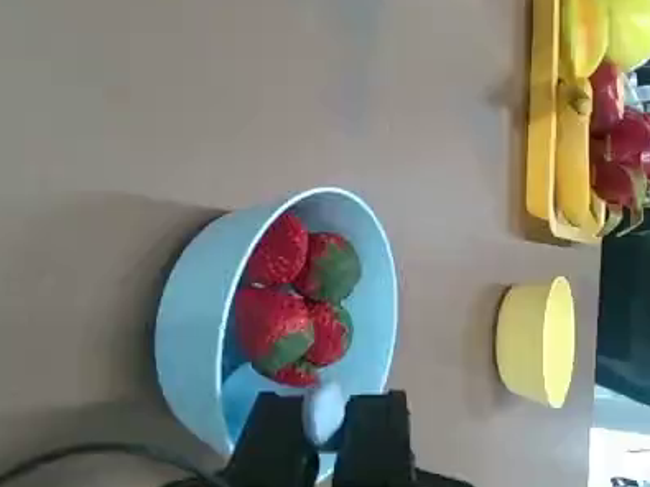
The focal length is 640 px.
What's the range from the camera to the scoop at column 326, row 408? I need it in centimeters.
Approximately 13.8cm.

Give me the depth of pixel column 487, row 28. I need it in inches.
Approximately 20.7in.

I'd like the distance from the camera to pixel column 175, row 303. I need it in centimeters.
Approximately 23.1cm.

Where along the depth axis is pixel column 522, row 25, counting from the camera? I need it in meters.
Approximately 0.601m.

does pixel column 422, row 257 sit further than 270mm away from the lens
Yes.

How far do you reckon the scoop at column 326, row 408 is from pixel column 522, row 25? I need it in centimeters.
Approximately 55.9cm.

